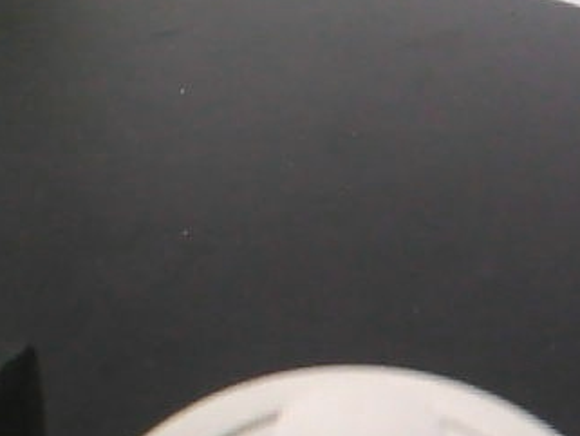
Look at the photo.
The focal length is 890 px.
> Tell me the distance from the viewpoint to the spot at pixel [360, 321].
~30.8 centimetres
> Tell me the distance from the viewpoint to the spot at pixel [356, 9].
~66.4 centimetres
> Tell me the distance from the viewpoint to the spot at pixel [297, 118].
~47.7 centimetres
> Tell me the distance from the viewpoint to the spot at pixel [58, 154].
~43.8 centimetres
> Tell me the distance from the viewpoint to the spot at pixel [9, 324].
~31.3 centimetres
